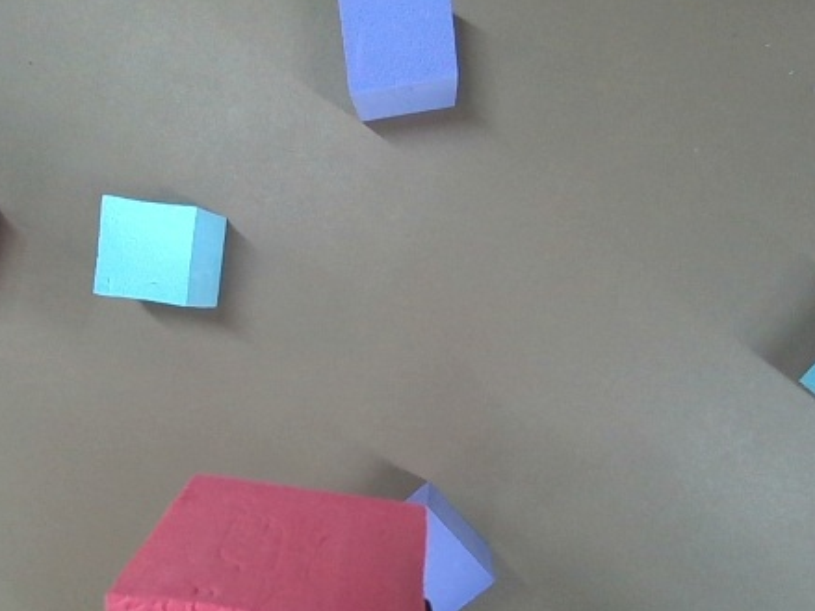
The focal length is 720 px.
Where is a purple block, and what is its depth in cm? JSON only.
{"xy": [459, 565], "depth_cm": 42.0}
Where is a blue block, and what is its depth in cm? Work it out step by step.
Location: (398, 17)
Opposite edges: (344, 49), (454, 35)
Span in the image = √((454 − 344)² + (49 − 35)²) = 111 px
Physical span ≈ 6.0 cm
Depth = focal length × physical span / span in the image = 720 × 6.0 / 111 = 38.9 cm
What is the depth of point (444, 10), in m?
0.384
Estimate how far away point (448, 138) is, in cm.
45.0
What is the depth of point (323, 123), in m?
0.460
